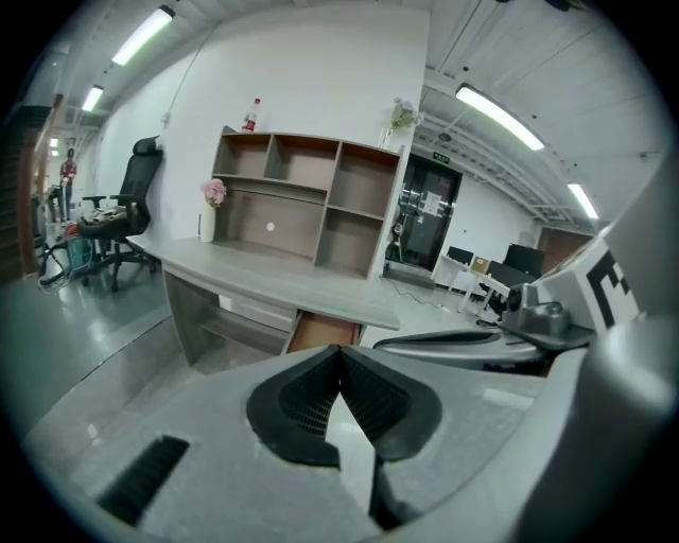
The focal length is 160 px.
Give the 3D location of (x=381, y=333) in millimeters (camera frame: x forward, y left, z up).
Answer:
(1593, -445, -663)

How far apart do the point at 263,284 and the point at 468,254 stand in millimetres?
3316

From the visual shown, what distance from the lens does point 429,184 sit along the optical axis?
3.009m

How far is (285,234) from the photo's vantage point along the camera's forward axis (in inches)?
31.57

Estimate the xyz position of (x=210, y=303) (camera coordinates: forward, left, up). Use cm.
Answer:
(79.5, 76.4, -19.7)

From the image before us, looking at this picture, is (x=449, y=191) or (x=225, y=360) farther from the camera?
(x=449, y=191)

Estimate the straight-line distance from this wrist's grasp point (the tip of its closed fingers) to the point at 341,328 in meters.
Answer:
0.427

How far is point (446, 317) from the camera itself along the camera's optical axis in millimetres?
2187

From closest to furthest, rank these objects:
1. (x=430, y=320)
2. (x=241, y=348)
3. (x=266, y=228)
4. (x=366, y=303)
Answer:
(x=366, y=303) < (x=266, y=228) < (x=241, y=348) < (x=430, y=320)

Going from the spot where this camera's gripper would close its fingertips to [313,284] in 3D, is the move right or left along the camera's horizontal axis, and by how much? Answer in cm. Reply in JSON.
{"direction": "left", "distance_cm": 9.4}

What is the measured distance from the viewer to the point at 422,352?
0.087 metres

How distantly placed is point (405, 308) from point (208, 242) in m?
2.357

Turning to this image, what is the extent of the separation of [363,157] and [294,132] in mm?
371

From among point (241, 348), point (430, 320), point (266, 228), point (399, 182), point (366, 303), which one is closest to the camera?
point (366, 303)

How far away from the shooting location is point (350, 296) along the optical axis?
0.514 m

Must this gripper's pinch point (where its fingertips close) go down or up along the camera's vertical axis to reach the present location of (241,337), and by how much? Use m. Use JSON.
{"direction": "down", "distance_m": 0.297}

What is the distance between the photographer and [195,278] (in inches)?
16.93

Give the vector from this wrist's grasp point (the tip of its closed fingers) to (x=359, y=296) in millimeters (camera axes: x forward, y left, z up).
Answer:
(417, -59, -32)

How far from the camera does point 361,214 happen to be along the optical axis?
62.1 centimetres

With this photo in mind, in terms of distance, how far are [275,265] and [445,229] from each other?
12.679 feet

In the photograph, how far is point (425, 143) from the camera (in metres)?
2.430

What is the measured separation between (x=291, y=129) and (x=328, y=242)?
61.2cm

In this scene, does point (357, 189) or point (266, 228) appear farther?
point (266, 228)

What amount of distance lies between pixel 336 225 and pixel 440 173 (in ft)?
12.052

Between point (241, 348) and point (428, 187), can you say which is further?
point (428, 187)

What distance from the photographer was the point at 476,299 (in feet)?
10.559

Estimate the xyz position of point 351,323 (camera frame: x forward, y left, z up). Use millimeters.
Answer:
(531, -43, -182)
